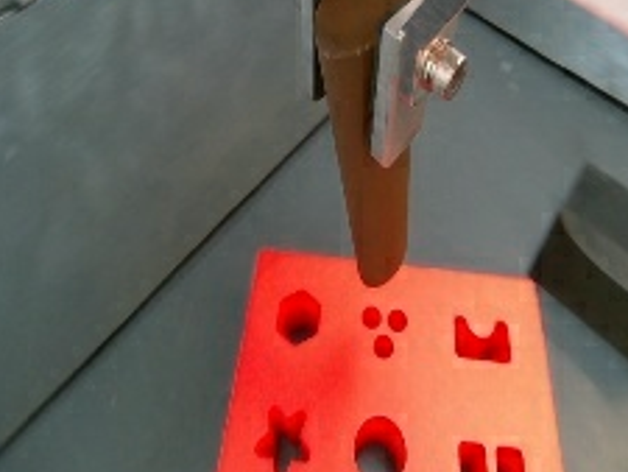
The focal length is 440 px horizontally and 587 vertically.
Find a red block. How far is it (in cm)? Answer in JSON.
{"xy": [439, 381], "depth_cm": 31.6}
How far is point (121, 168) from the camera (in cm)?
38.6
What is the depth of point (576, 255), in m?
0.360
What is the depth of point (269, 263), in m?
0.365
